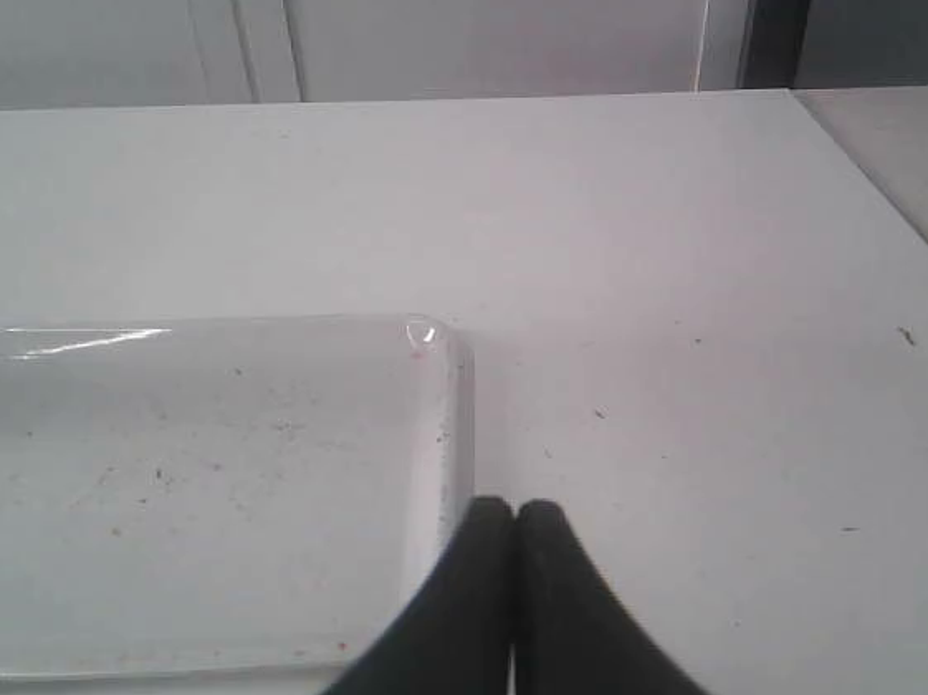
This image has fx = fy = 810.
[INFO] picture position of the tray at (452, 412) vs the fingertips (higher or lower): higher
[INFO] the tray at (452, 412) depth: 36.9 centimetres
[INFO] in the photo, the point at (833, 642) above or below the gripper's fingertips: below
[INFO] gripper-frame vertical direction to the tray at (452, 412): down
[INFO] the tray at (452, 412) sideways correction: left 2.4 centimetres
